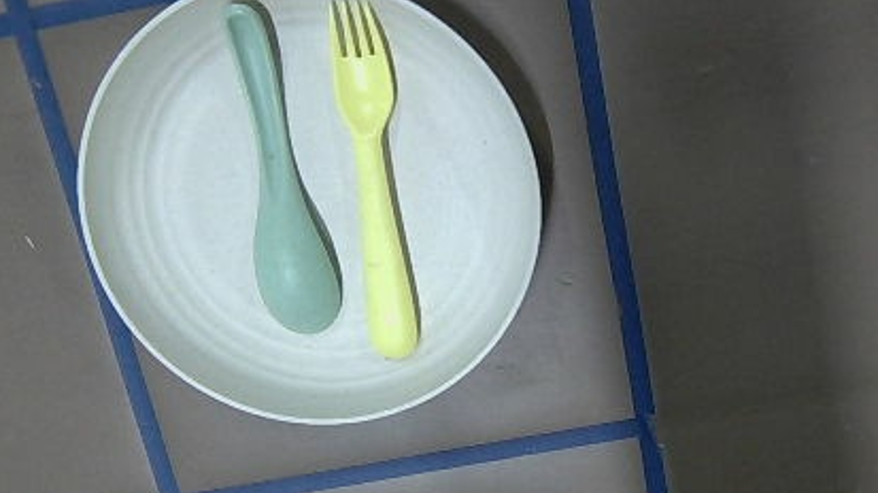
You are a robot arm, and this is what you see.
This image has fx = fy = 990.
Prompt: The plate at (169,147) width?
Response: 0.202 meters.

